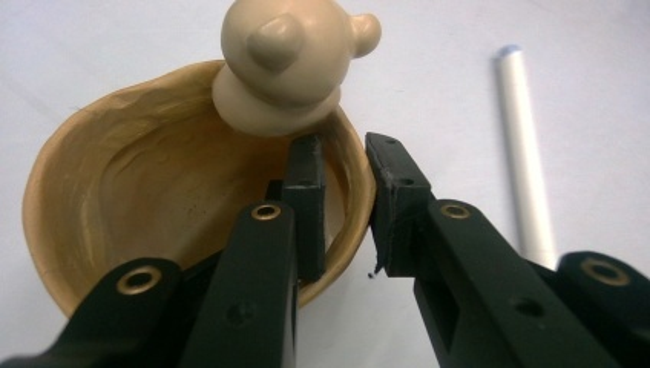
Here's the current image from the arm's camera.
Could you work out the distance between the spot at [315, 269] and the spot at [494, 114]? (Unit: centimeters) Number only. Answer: 15.4
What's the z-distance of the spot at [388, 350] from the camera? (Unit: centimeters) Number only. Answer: 14.2
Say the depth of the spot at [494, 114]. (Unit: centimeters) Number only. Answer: 18.6
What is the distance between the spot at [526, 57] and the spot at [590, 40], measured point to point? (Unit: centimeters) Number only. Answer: 4.9
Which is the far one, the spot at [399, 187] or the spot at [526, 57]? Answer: spot at [526, 57]
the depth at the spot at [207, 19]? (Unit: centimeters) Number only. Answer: 19.2
